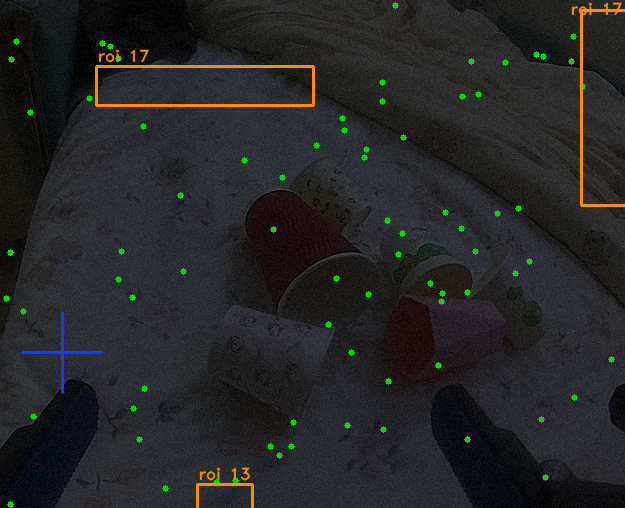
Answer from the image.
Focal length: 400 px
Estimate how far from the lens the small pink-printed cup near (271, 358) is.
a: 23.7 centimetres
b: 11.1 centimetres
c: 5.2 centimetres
a
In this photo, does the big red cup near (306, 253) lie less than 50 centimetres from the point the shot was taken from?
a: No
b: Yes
b
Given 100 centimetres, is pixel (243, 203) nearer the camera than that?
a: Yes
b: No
a
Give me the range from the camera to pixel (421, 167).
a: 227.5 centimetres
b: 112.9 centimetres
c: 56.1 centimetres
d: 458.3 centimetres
c
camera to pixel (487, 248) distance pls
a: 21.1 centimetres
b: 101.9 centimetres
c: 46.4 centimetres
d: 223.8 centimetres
c
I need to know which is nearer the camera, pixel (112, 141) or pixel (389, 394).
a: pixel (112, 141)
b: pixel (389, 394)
b
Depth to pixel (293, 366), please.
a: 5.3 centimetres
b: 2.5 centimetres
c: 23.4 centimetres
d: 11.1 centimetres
c
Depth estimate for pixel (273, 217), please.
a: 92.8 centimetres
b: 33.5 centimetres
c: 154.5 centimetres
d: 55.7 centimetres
b
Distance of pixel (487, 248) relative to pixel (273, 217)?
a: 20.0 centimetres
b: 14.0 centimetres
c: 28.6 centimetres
c
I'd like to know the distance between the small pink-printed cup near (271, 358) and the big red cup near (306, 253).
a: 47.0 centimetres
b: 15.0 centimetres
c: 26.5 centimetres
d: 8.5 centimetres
d
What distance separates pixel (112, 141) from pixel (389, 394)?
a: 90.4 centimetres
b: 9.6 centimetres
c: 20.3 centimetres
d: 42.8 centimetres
d
